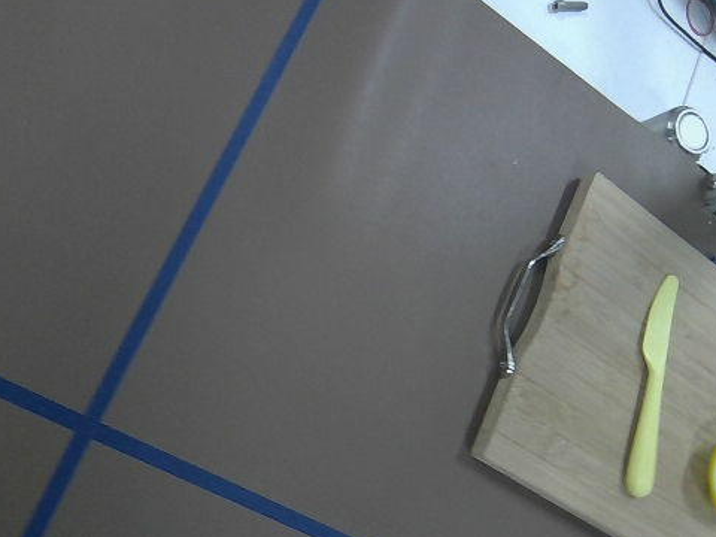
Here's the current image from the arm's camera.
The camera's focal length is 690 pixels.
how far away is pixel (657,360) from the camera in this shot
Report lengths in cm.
~54.1 cm
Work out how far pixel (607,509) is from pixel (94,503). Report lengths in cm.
~35.7 cm
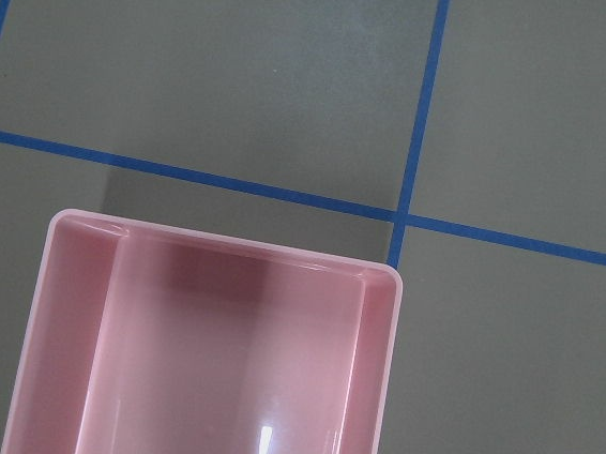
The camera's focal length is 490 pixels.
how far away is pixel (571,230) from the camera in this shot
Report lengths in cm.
~44.0 cm
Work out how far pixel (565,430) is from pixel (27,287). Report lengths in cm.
~48.5 cm
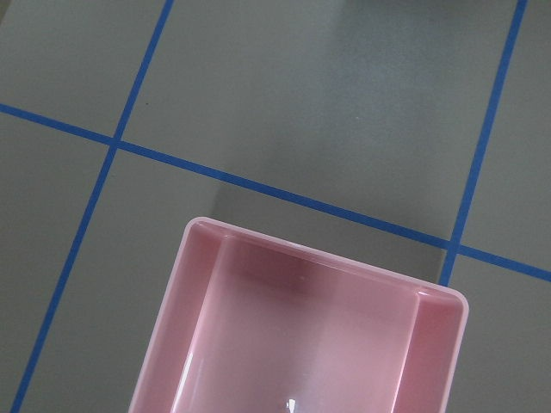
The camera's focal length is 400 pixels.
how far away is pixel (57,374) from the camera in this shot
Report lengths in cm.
~44.9 cm
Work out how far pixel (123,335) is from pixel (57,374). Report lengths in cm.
~8.9 cm
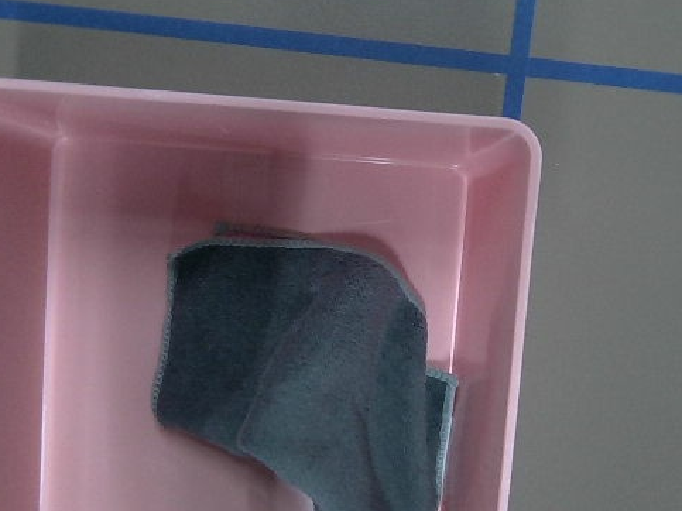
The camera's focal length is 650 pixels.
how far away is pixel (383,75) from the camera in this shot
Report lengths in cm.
~35.2 cm
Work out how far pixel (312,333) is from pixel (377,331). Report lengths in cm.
~3.6 cm
